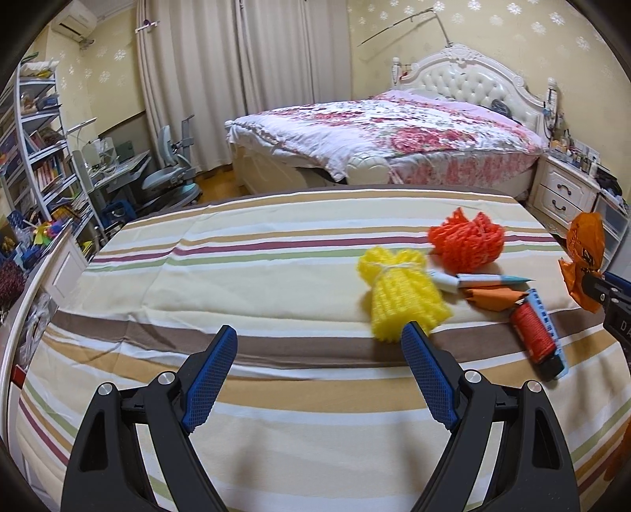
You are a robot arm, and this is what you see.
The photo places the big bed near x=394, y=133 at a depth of 0.60 metres.
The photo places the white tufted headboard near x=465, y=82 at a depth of 1.44 metres.
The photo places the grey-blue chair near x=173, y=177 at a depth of 1.64 metres.
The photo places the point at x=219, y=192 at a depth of 2.09 metres.
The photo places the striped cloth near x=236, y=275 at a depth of 0.24 metres.
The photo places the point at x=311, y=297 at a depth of 0.21 metres.
